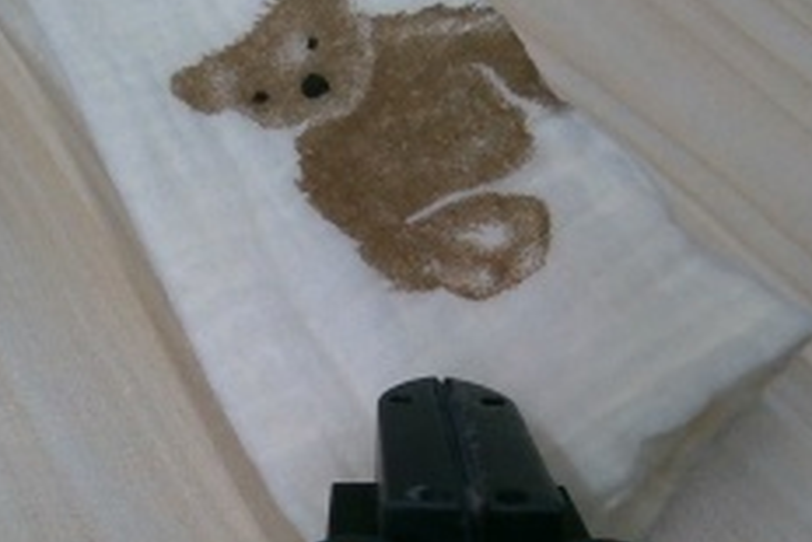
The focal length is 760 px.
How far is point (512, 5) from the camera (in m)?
0.15
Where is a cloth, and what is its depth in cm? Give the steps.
Position in the image: (404, 229)
Endpoints: (199, 358), (513, 39)
Size in the image = √((513 - 199)² + (358 - 39)²) = 448 px
Real size ≈ 7.6 cm
Distance from the camera = focal length · real size / size in the image = 760 · 7.6 / 448 = 12.9 cm
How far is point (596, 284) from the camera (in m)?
0.11
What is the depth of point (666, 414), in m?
0.10
